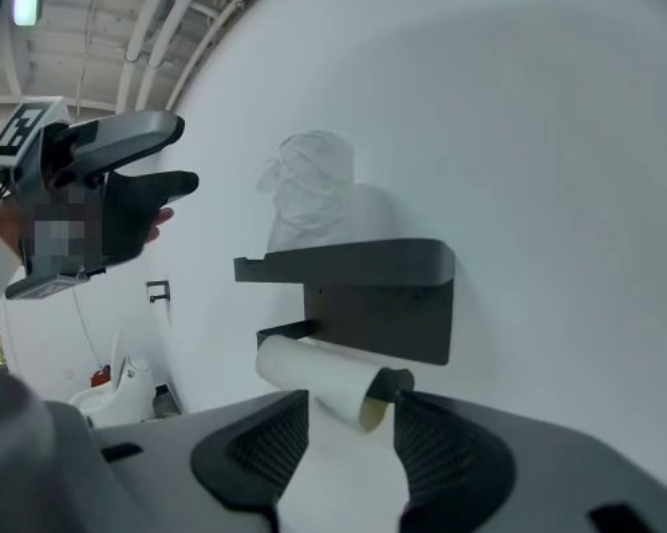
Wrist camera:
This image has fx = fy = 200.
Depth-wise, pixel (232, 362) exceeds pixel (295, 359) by 10.2 inches.
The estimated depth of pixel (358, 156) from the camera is 7.8 inches.
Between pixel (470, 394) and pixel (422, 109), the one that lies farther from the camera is pixel (422, 109).
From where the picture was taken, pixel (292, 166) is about 5.8 inches away.
